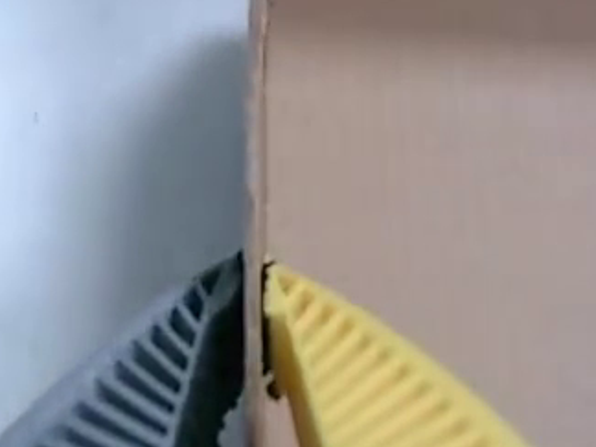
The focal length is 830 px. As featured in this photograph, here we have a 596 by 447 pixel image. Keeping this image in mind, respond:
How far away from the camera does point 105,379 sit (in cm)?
10.2

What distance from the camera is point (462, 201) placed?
0.181 m

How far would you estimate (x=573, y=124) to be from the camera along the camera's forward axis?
188 millimetres

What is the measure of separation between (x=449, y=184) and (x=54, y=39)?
0.104m

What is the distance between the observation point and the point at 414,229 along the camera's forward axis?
17.9 cm

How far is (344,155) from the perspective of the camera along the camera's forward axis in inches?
7.13

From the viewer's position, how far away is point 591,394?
173 mm

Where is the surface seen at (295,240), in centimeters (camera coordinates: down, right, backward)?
(0.3, -0.1, -17.5)

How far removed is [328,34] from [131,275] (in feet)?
0.230

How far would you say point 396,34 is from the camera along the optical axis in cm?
19.0

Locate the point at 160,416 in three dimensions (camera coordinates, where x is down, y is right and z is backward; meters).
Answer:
(0.022, -0.016, -0.098)

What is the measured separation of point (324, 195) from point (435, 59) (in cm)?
4.3

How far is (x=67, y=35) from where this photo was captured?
0.674 feet

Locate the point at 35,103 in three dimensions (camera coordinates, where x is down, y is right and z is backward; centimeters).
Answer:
(-2.9, -6.3, -20.0)

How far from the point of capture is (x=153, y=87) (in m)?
0.201

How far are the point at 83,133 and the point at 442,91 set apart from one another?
3.33 inches

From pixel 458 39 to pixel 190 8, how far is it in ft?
0.224
